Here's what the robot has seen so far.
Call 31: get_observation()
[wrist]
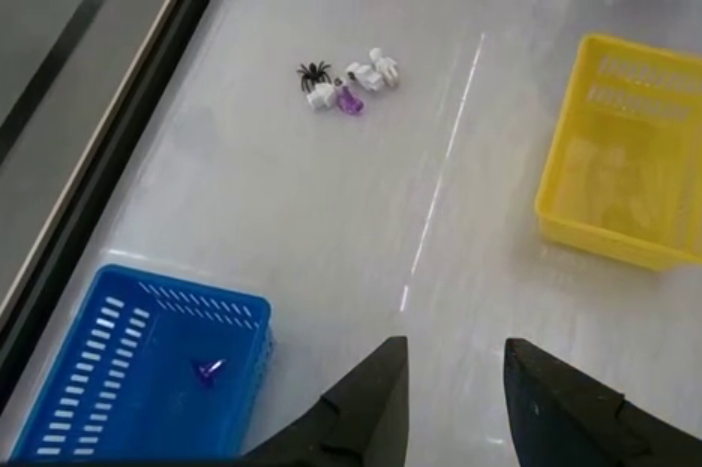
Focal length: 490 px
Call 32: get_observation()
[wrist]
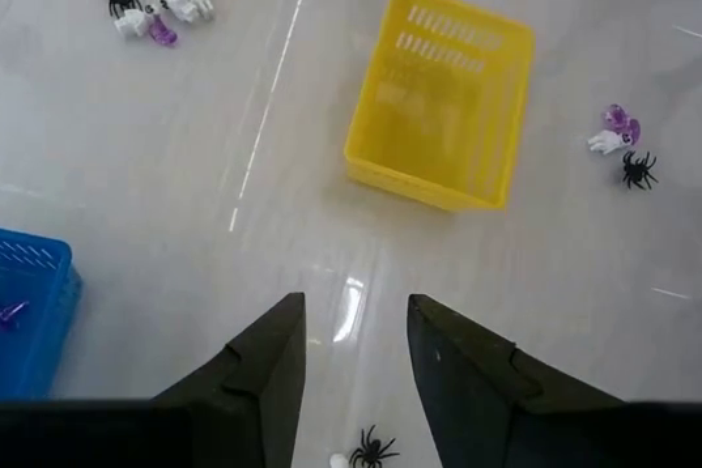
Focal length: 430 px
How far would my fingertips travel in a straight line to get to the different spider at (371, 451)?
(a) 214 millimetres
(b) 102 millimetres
(a)
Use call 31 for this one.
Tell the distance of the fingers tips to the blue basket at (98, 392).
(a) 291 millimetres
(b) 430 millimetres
(a)
